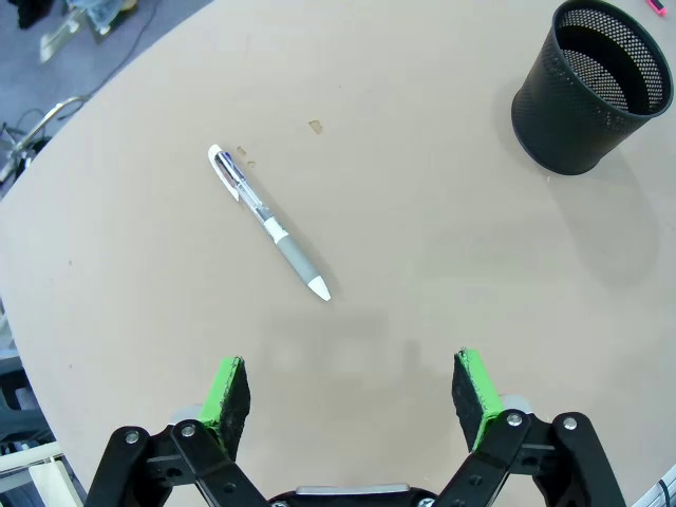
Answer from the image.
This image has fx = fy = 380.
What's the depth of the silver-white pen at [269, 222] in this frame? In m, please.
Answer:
About 0.251 metres.
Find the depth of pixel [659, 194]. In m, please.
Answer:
About 0.221 metres.
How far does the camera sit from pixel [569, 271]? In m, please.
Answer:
About 0.227 metres.
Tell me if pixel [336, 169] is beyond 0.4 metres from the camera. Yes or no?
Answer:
No.
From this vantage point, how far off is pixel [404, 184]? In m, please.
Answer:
About 0.251 metres.
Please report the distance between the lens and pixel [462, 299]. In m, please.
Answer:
About 0.237 metres.
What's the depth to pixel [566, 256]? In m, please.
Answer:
About 0.229 metres.
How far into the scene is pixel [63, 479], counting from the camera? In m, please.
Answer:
About 0.699 metres.
